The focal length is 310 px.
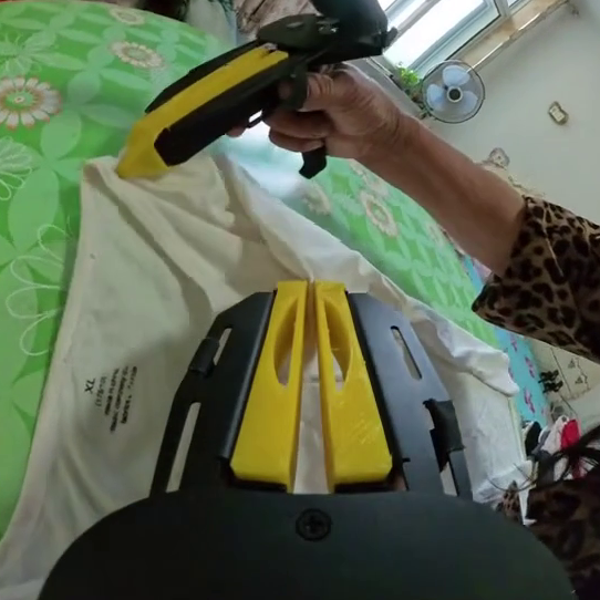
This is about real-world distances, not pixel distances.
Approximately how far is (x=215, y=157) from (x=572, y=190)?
251.9cm

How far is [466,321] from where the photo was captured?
1.400ft

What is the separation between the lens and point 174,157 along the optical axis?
156mm

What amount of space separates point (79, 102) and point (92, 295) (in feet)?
0.522

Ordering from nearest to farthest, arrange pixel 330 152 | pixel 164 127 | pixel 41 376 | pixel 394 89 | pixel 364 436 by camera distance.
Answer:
pixel 364 436, pixel 41 376, pixel 164 127, pixel 330 152, pixel 394 89

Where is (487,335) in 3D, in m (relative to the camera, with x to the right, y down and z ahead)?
(0.321, 0.064, 0.478)

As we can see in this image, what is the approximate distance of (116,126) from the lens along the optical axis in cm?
18.2

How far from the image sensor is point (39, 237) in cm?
12.2

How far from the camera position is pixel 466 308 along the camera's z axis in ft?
1.496

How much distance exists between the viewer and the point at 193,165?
0.204 metres

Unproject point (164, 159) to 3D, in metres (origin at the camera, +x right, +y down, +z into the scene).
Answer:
(-0.077, -0.079, 0.157)

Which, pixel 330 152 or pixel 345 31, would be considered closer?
pixel 345 31

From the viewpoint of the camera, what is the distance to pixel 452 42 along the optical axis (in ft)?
5.677

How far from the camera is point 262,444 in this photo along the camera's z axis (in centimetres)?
6.8

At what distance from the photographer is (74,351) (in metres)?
0.115

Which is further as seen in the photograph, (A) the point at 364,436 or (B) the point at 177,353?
(B) the point at 177,353

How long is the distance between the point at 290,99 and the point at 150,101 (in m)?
0.148

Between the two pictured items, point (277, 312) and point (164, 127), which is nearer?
point (277, 312)

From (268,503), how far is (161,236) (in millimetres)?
158

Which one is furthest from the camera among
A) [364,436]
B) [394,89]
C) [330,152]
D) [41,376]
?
[394,89]

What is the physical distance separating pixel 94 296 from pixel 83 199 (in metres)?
0.060

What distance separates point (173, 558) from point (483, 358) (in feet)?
1.369

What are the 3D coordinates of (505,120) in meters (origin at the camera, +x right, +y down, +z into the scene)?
(1.570, -1.353, 1.829)
